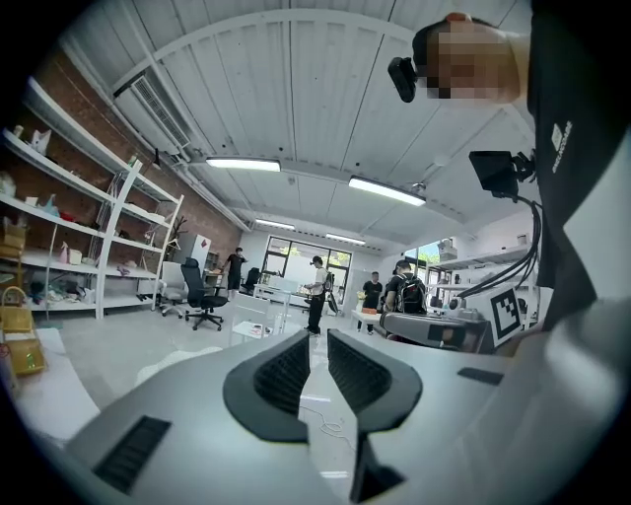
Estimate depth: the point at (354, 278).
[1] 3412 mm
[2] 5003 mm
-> 2
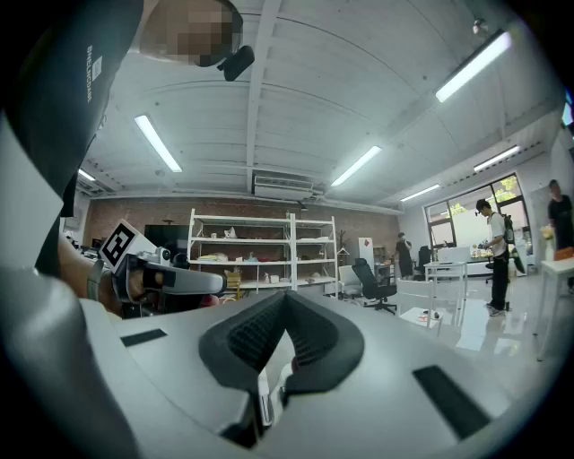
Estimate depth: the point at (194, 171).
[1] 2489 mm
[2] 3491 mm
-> 1
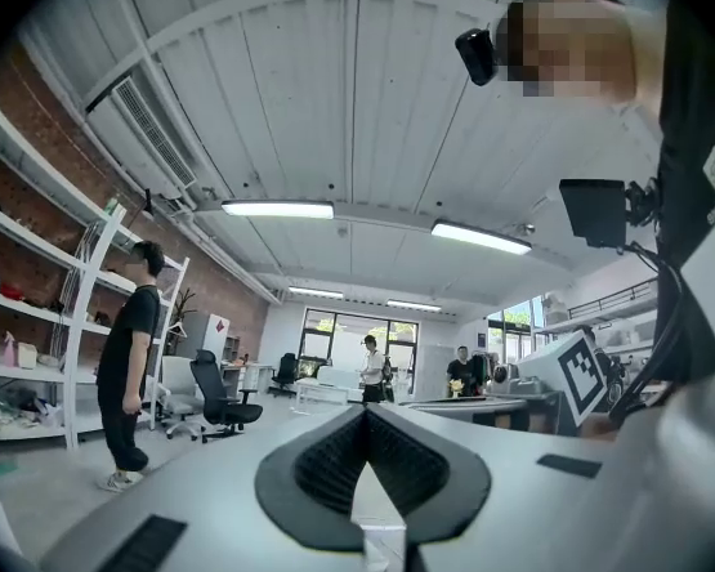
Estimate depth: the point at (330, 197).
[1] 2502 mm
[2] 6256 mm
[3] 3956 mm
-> 1
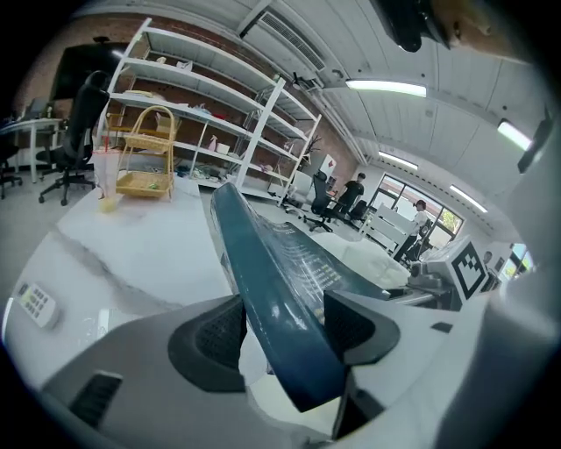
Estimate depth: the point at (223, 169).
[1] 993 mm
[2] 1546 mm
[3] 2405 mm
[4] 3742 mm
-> 3
